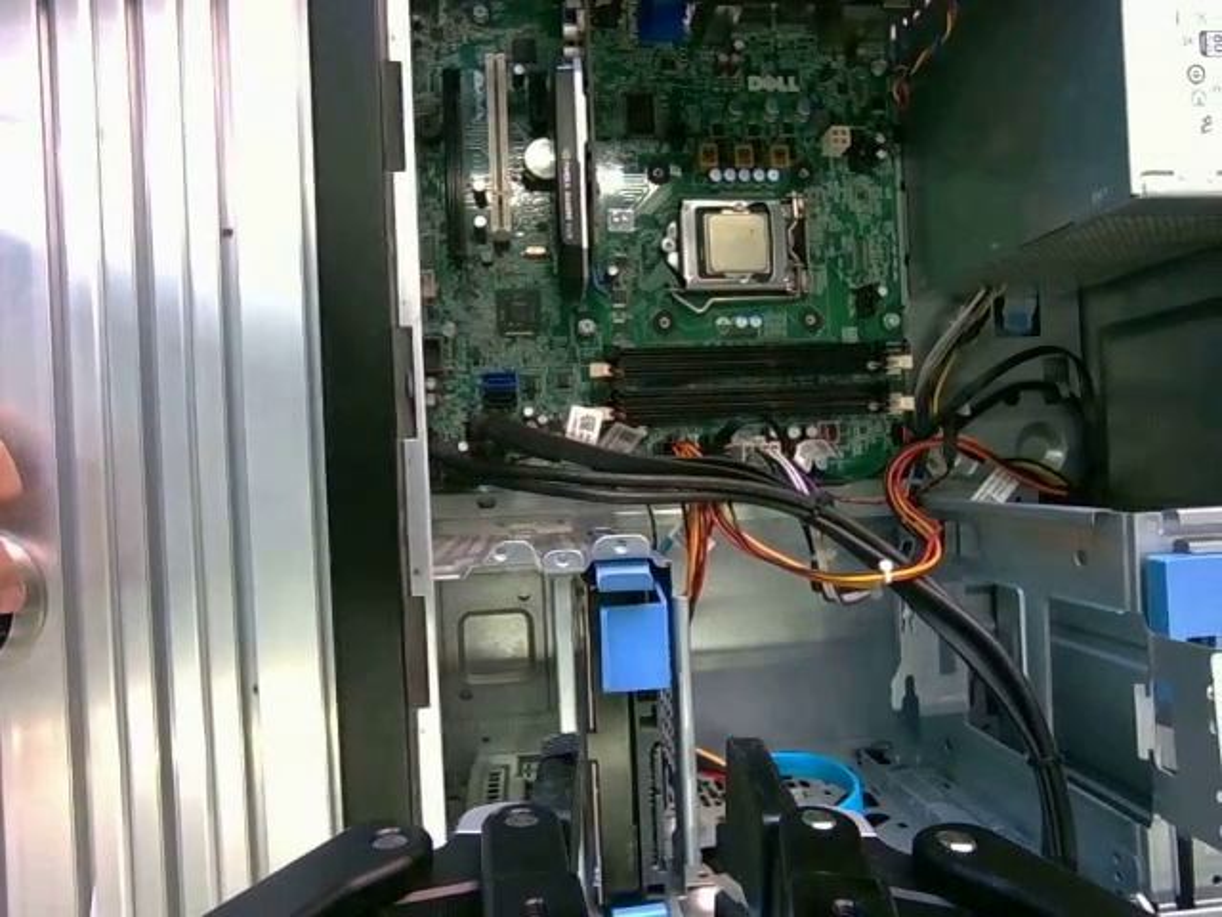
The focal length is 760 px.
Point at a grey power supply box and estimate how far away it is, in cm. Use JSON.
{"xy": [1062, 138], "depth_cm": 27.8}
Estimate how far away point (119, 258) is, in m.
0.363
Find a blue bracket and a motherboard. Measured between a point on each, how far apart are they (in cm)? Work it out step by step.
Blue bracket: at (634, 602), depth ~ 23.1 cm
Motherboard: at (659, 180), depth ~ 37.1 cm
Offset across the image ~ 18.3 cm
Depth offset = 37.1 - 23.1 = 14.0 cm
Distance = sqrt(offset across the image**2 + depth offset**2) = sqrt(18.3**2 + 14.0**2) = 23.0 cm
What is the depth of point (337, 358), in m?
0.205
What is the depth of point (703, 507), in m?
0.317
